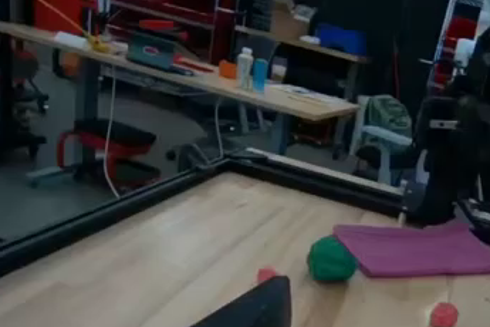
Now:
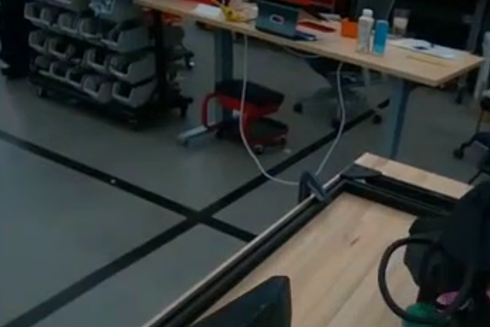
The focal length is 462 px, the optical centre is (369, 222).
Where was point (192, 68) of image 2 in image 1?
[46, 112]
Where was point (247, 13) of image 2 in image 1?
[116, 47]
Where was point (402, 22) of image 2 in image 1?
[281, 70]
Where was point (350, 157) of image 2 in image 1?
hidden
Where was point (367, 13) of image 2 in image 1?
[246, 51]
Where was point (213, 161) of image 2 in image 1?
[69, 202]
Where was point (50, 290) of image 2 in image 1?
out of view
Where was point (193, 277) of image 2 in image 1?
hidden
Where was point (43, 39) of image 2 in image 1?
out of view
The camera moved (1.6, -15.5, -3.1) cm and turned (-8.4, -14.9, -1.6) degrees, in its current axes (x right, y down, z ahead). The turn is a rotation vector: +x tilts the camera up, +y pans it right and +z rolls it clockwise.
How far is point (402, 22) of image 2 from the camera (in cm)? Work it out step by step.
In image 1: (281, 70)
Lens distortion: small
Corrected for the turn = (281, 70) rotated by (8.4, 14.9, 1.6) degrees = (406, -8)
Parallax in y = -8 − 22 = -30 px
Pixels from centre = -8 − 222 = -230 px
Depth = (focal length × move down − pixels from centre × move ahead) ÷ parallax = (462 × (-15.5) − (-230) × (-3.1)) ÷ (-30) = (-7161 − 713) ÷ (-30) = -7874 ÷ (-30) = 262.5 cm
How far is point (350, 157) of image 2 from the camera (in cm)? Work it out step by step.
In image 1: hidden, so can't triangulate
Depth by eye ≈ 301.8 cm
